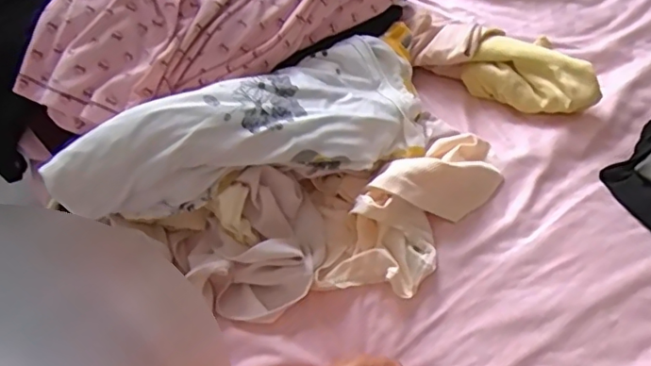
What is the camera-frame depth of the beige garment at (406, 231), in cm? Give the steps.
Edge pixels: (465, 133), (344, 288)
Physical size across the line of sight ≈ 21.5 cm
Apparent size = √((465 - 344)² + (288 - 133)²) = 197 px
Focal length ≈ 540 px
Distance from the camera = focal length × physical size / apparent size = 540 × 21.5 / 197 = 58.9 cm
